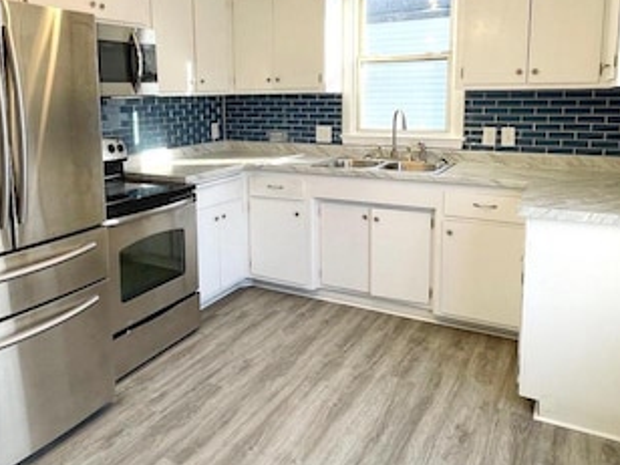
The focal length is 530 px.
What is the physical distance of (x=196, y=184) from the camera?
3.11 metres

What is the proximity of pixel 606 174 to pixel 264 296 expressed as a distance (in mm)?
2229

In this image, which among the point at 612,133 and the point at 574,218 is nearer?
the point at 574,218

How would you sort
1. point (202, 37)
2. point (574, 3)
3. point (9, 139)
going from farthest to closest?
point (202, 37) → point (574, 3) → point (9, 139)

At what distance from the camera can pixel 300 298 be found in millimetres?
3735

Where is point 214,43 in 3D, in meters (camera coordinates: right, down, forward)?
(-0.72, -1.42, 3.73)

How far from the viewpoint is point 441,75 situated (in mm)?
3568

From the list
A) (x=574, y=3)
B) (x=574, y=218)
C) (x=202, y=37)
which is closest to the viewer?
(x=574, y=218)

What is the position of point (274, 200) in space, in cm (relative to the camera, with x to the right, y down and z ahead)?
(-26, -24, 361)

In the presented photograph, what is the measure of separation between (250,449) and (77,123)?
1497 mm

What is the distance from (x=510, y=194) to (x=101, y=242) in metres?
2.10

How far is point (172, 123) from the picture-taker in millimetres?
3827

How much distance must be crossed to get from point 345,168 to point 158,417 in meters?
1.82

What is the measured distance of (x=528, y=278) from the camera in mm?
2372

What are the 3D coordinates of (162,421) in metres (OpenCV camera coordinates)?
(-0.66, 0.81, 2.40)

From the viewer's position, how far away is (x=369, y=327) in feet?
11.0

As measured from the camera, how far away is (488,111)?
340cm

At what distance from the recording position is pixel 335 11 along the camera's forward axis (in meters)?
3.66

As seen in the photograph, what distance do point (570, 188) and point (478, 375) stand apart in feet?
3.36

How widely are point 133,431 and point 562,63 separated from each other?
9.44 ft

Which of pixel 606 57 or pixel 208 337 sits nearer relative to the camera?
pixel 606 57

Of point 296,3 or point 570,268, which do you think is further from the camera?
point 296,3

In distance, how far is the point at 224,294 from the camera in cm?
374
